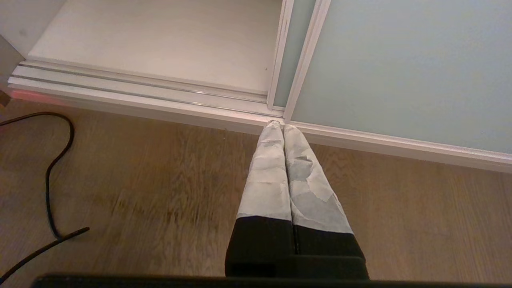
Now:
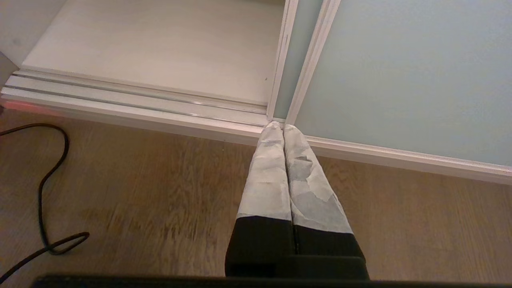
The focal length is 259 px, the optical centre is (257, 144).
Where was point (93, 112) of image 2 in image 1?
[97, 101]
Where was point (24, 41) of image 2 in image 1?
[30, 32]
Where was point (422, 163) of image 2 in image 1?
[419, 150]
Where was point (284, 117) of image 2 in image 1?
[283, 106]
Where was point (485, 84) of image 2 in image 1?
[477, 67]
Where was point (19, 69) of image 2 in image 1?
[25, 59]
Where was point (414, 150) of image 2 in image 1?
[410, 137]
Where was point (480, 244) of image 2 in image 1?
[475, 229]
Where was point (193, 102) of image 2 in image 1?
[196, 91]
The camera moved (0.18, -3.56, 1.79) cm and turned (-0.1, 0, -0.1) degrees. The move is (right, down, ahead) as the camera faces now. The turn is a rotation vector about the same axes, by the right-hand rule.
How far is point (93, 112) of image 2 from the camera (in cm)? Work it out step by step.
In image 1: (97, 101)
Lens distortion: small
With the camera's turn undone = (97, 101) rotated by (0.1, 0, 0.1) degrees = (97, 100)
Shift in y = 100 - 112 = -12 px
Pixels from centre = 100 - 144 = -44 px
Depth = (focal length · move down - pixels from centre · move ahead) / shift = (259 · (-3.56) - (-44) · 1.79) / (-12) = (-922.04 - (-78.76)) / (-12) = -843.28 / (-12) = 70.3 cm
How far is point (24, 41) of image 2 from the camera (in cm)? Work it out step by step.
In image 1: (30, 32)
Lens distortion: small
With the camera's turn undone = (30, 32) rotated by (0.1, 0, 0.1) degrees = (30, 31)
Shift in y = 31 - 41 = -10 px
Pixels from centre = 31 - 144 = -113 px
Depth = (focal length · move down - pixels from centre · move ahead) / shift = (259 · (-3.56) - (-113) · 1.79) / (-10) = (-922.04 - (-202.27)) / (-10) = -719.77 / (-10) = 72.0 cm
